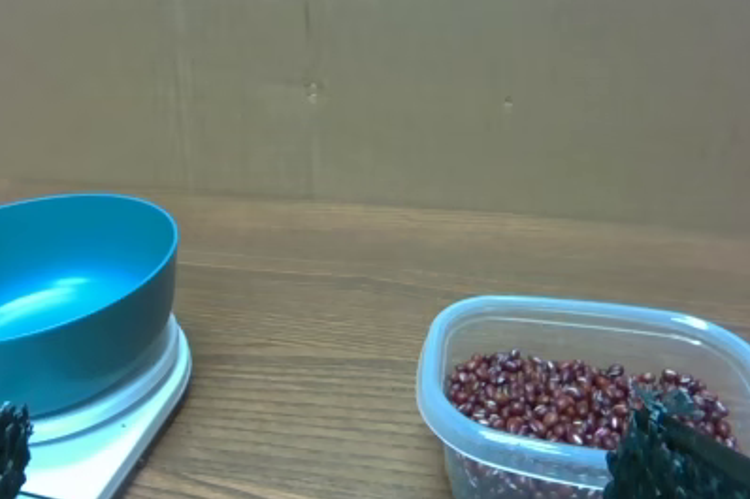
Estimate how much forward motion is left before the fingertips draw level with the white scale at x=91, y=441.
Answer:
Approx. 16.8cm.
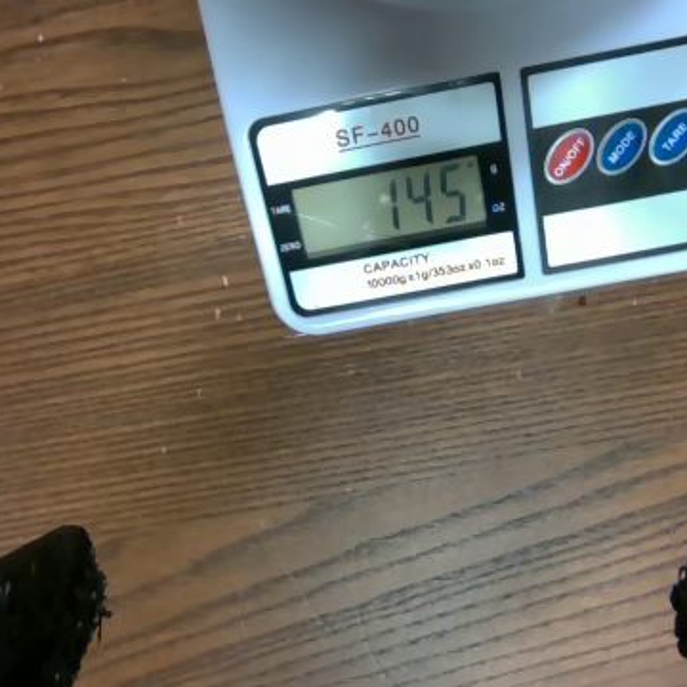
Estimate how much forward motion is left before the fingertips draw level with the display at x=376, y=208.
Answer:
Approx. 10.2cm.
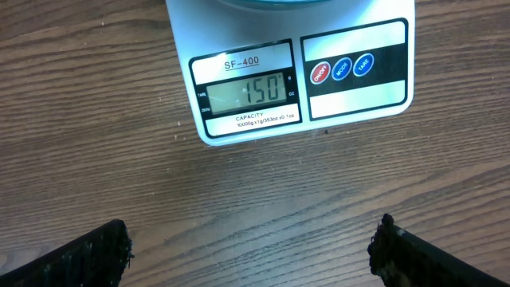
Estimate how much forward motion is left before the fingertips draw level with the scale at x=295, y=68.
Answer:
Approx. 10.5cm.
